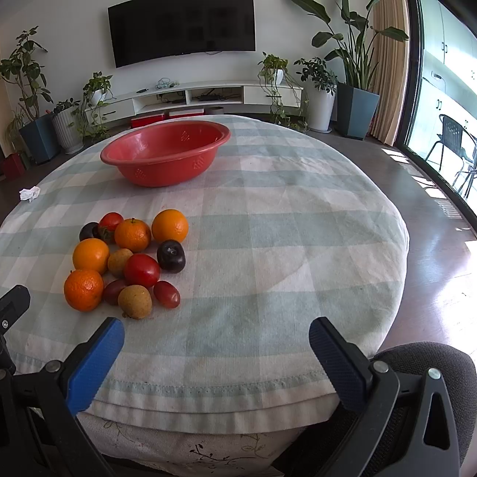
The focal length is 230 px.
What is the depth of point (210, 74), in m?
1.673
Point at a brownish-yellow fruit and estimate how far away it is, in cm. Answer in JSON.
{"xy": [134, 300], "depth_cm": 16.1}
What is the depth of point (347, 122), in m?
1.597
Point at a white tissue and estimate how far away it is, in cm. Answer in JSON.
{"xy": [26, 194], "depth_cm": 31.1}
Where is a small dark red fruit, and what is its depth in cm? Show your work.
Pixel: (167, 295)
Edges: (157, 282), (176, 306)
Size in pixels = sqrt((176 - 157)**2 + (306 - 282)**2) = 31 px
Actual size ~ 2.5 cm
Depth = focal length * actual size / size in pixels = 230 * 2.5 / 31 = 18.5 cm
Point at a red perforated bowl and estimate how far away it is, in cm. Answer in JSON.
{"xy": [179, 156], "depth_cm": 23.5}
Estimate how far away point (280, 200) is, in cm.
26.5
